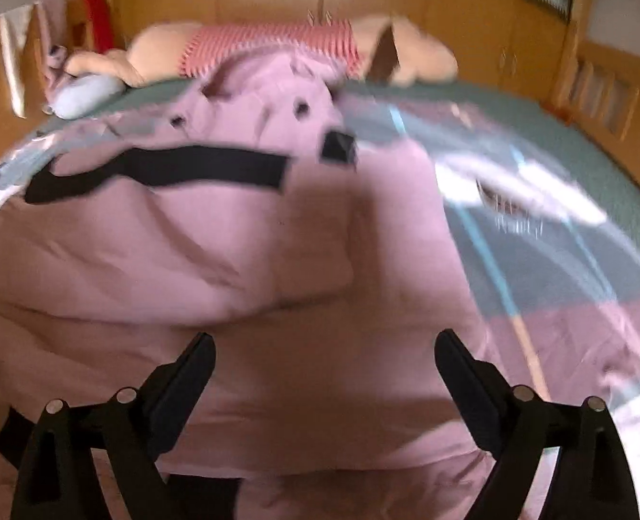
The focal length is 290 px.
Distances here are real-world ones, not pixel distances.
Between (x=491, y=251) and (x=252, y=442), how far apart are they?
0.885ft

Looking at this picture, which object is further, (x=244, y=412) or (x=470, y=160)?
(x=470, y=160)

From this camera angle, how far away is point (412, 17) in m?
0.758

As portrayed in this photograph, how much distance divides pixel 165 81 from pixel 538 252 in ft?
3.362

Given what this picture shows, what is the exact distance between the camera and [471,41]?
0.786 m

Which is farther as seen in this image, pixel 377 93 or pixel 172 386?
pixel 377 93

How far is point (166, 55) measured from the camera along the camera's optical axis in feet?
2.133

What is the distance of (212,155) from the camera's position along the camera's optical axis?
0.186 metres

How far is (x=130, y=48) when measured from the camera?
2.133 feet

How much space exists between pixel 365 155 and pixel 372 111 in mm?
307

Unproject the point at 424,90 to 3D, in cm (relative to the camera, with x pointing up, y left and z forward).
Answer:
(46.8, -28.7, 67.8)

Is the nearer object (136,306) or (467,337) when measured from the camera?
(136,306)

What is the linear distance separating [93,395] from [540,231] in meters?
0.458

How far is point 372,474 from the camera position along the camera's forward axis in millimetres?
118

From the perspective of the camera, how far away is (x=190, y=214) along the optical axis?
0.174 meters

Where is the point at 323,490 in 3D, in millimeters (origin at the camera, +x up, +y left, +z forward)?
(-114, -1, 113)

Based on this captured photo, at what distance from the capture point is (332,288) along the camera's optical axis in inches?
6.71

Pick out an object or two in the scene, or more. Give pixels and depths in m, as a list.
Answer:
- pink jacket [216,248]: 0.172 m
